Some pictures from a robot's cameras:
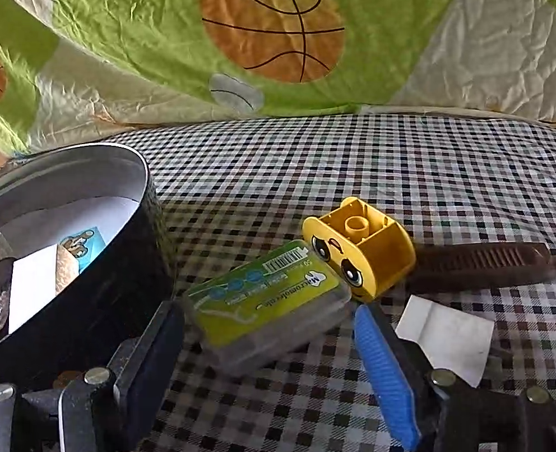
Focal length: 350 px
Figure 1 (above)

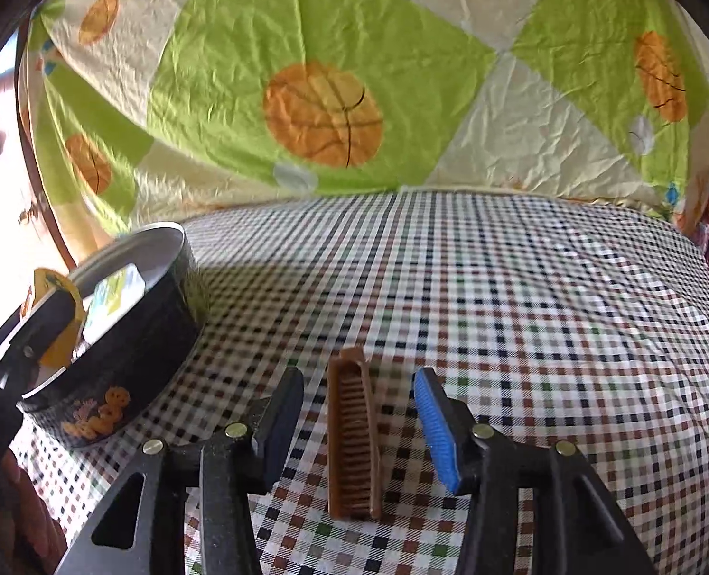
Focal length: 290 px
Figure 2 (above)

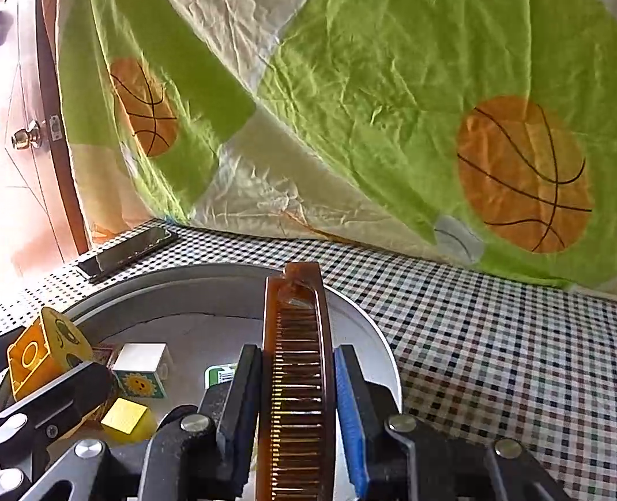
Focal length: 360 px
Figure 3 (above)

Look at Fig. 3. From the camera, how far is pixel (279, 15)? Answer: 33.0 cm.
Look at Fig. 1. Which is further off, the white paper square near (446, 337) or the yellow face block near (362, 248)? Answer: The yellow face block.
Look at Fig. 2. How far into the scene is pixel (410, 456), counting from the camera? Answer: 12.9 cm.
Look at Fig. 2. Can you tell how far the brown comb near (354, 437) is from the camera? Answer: 13.3 cm.
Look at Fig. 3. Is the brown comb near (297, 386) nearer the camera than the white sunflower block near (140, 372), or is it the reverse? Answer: The brown comb.
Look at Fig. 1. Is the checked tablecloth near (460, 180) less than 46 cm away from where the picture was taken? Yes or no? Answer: Yes.
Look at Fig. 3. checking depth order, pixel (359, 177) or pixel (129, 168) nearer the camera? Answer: Pixel (359, 177).
